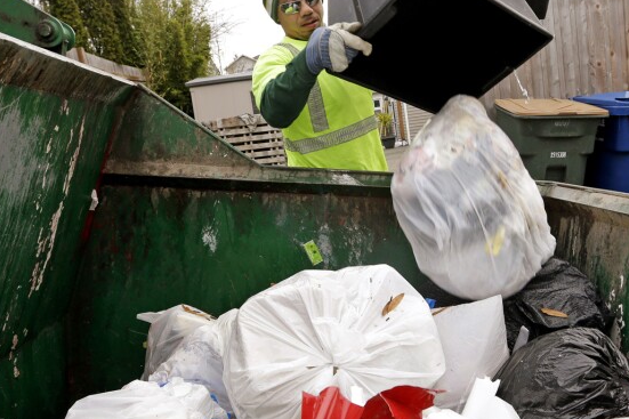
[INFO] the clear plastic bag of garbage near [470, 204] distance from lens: 1.7 m.
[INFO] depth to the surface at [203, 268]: 2.0 m.
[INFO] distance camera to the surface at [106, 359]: 1.9 m.
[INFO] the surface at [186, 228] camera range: 2.0 m.
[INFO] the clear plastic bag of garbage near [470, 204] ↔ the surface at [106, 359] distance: 1.1 m.
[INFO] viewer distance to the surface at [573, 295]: 1.6 m.
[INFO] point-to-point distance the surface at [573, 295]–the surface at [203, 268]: 1.0 m.
